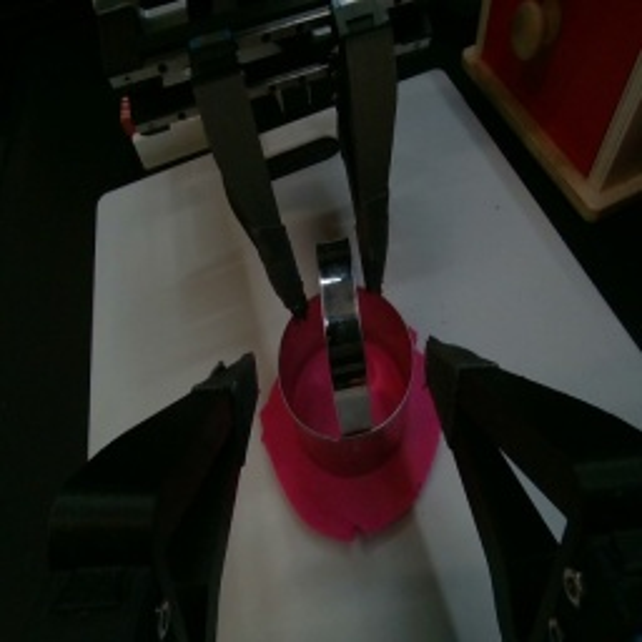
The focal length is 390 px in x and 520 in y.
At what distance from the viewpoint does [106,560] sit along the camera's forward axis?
0.071 meters

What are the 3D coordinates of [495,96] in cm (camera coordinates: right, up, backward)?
(13.3, 12.7, -29.3)

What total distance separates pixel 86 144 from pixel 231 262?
0.670 ft

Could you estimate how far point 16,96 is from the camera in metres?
0.418

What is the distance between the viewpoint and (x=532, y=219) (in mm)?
246

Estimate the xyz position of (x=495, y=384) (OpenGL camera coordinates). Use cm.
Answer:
(4.7, -1.3, -10.4)

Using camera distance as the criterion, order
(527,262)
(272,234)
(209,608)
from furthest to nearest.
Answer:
(527,262), (272,234), (209,608)

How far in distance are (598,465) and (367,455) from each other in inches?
4.10

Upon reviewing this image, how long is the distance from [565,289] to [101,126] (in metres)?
0.397

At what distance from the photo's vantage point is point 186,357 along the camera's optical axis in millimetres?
230

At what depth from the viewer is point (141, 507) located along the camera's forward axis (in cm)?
7.1

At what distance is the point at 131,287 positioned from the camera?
264 millimetres

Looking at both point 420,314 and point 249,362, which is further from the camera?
point 420,314

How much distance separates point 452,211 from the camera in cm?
25.8

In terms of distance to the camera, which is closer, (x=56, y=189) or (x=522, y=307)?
(x=522, y=307)

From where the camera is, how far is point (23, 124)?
1.275 ft

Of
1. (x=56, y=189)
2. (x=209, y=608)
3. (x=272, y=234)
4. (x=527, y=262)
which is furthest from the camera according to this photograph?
(x=56, y=189)

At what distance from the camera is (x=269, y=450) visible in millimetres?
195

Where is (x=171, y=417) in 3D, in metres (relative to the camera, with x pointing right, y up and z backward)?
(-0.036, -0.018, -0.097)

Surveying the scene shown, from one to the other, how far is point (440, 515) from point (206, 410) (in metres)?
0.120

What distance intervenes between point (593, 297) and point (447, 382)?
143 millimetres

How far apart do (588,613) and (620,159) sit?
226 millimetres

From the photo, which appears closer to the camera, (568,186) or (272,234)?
(272,234)
